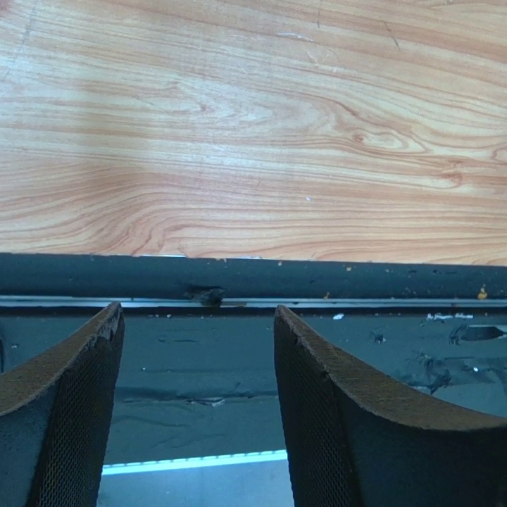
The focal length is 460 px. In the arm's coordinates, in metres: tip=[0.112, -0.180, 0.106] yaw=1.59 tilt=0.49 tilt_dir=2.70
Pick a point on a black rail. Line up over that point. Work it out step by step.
Black rail: at (378, 280)
Where the gripper would land: (154, 212)
Gap right in the image ≈ 0.155 m
Gap up in the image ≈ -0.067 m
Image right, in the arm's axes = (cos(yaw), sin(yaw)) = (cos(1.59), sin(1.59)) = (-0.019, 1.000)
Image up, in the arm's axes = (-sin(yaw), cos(yaw)) = (-1.000, -0.019)
Move = gap right · image right + gap up · image up = 0.155 · (-0.019, 1.000) + (-0.067) · (-1.000, -0.019) = (0.064, 0.156) m
Target = tip + move = (0.112, -0.180) + (0.064, 0.156) = (0.176, -0.024) m
Distance to move = √(0.064² + 0.156²) = 0.169 m
Lined up before moving (within 0.02 m)? 0.169 ≥ 0.02, so no
